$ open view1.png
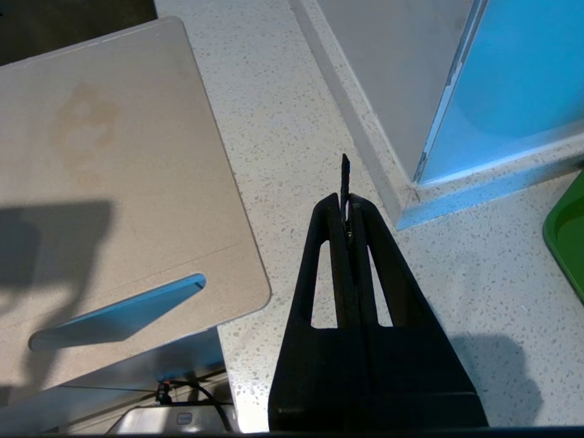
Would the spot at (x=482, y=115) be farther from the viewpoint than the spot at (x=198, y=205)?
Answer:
No.
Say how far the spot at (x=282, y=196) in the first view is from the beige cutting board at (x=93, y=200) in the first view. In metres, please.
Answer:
It's about 0.179m.
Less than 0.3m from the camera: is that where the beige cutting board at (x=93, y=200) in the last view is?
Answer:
No.
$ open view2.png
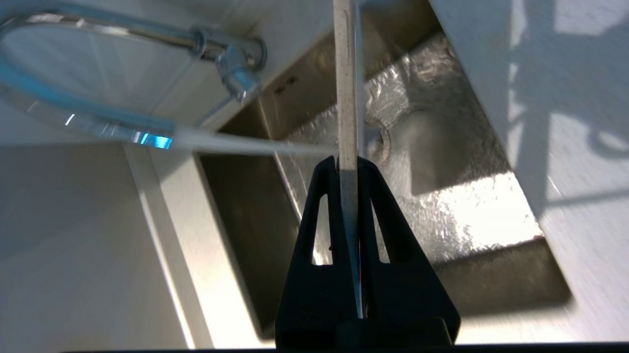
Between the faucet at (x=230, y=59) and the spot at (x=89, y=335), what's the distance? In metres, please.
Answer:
Looks like 0.594m.
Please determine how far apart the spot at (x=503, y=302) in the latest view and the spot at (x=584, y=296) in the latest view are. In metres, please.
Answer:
Looks like 0.098m.
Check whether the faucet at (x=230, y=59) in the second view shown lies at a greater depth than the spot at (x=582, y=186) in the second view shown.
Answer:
Yes.
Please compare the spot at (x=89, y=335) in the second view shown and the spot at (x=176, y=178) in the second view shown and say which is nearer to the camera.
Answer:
Closer: the spot at (x=89, y=335) in the second view shown
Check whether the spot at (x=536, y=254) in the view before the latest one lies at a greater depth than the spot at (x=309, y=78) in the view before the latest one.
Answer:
No.
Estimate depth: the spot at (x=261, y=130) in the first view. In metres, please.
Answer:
It's about 0.403m away.
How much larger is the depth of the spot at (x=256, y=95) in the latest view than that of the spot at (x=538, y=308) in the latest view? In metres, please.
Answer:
Around 0.182m, I think.
